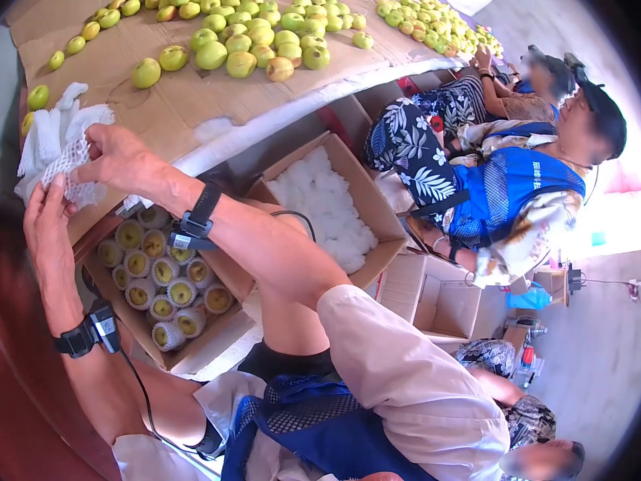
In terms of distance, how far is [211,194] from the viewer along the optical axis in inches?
9.51

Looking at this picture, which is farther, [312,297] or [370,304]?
[312,297]

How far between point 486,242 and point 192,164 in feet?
2.54

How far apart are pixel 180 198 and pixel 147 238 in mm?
441

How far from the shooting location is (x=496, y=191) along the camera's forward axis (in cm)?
50.7

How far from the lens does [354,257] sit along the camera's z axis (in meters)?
0.77

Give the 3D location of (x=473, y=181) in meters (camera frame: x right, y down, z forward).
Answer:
(0.430, -0.165, 0.577)

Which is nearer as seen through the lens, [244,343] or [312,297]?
[312,297]

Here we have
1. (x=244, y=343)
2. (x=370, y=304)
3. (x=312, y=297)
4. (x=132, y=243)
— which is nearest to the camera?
(x=370, y=304)

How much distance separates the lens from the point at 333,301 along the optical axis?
0.28 m

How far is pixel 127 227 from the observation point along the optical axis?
502mm

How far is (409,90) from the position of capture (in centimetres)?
115.9

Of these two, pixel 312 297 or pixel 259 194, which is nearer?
pixel 312 297

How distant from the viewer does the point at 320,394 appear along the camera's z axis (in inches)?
12.40

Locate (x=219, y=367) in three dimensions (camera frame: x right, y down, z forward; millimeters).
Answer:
(-332, 430, 701)

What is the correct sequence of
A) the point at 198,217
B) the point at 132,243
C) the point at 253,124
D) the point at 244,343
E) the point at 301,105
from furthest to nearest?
the point at 244,343, the point at 132,243, the point at 301,105, the point at 253,124, the point at 198,217

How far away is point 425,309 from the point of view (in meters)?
1.04

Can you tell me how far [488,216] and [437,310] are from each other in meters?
0.64

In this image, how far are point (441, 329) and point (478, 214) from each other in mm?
627

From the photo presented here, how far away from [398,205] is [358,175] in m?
0.40

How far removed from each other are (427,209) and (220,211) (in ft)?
2.07

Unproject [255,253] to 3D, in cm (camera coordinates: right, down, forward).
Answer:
(-7.6, 1.5, 28.2)

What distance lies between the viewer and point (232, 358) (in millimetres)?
720
